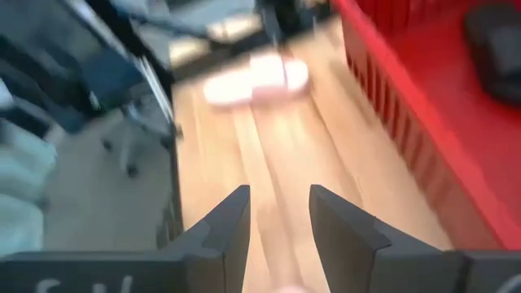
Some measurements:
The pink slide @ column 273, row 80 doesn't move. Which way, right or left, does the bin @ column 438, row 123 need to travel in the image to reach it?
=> left
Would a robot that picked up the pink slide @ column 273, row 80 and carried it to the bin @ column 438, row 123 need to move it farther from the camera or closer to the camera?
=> closer
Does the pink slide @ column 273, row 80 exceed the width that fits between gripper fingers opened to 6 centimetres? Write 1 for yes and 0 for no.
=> 1
